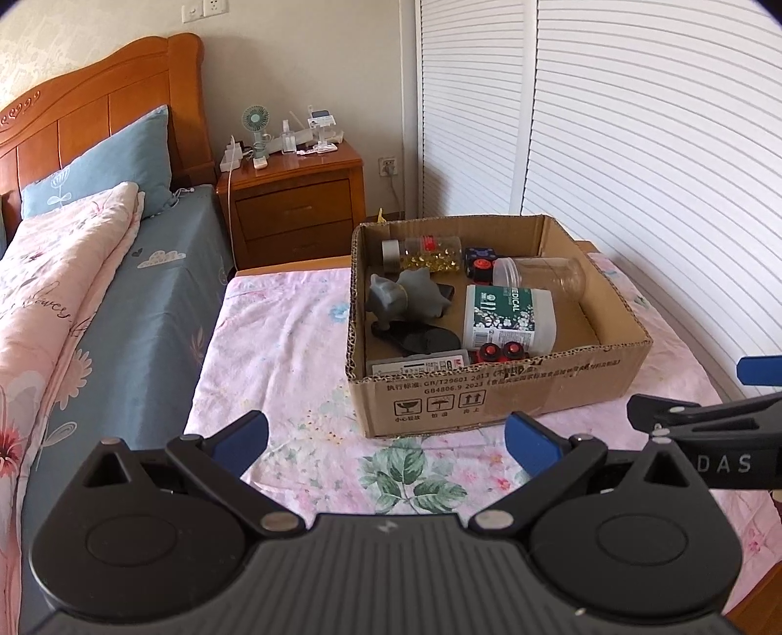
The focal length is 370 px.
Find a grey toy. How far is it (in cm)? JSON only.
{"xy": [414, 298], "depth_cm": 34.0}
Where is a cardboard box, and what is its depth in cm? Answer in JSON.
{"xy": [598, 360], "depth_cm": 24.8}
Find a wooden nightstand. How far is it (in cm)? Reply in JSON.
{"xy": [299, 208], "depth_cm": 112.0}
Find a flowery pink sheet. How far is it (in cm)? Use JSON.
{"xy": [275, 355], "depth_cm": 36.9}
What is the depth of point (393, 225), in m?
0.429
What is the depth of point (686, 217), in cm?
39.2
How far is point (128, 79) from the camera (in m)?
0.815
